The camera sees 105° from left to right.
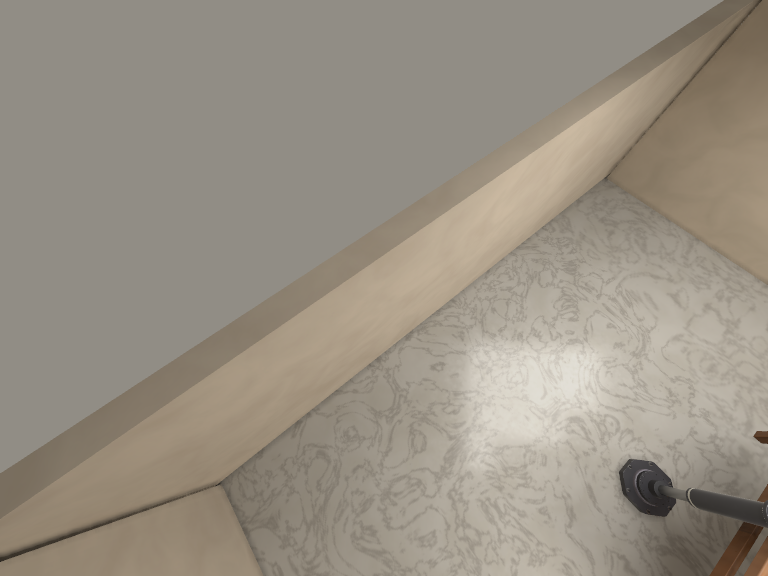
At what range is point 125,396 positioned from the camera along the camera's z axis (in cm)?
101.2

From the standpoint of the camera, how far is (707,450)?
2374mm

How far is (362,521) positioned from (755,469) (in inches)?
121.93

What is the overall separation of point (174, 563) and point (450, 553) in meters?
1.755

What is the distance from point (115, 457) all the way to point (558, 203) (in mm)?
3550

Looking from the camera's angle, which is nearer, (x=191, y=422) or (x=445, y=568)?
(x=191, y=422)

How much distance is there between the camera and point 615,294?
116.41 inches

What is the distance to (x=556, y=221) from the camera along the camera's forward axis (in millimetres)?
3345

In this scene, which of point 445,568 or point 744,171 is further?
point 744,171

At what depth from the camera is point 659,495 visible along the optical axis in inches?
83.40

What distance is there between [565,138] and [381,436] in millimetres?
2449

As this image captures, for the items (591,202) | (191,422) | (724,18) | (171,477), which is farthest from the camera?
(591,202)

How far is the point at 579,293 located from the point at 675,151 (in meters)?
1.697

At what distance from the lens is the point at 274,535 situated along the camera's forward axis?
2201 millimetres

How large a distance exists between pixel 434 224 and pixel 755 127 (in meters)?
3.233

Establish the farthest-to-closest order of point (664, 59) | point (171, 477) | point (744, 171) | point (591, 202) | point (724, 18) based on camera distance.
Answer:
point (591, 202) > point (744, 171) > point (724, 18) > point (664, 59) > point (171, 477)

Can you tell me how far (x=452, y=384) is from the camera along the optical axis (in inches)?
103.41

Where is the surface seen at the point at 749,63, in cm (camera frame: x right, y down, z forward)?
(283.3, -174.0, 228.5)

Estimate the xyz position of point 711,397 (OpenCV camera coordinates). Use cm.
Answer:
(282.0, 94.3, 253.9)

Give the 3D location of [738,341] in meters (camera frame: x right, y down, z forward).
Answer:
(3.289, 0.496, 2.735)

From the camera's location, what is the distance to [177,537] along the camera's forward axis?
1.688 m

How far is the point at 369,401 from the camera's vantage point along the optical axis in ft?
8.468
